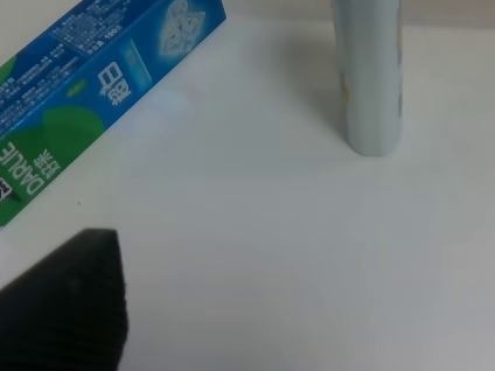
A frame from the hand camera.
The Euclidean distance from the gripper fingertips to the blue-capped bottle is 22.2 centimeters.
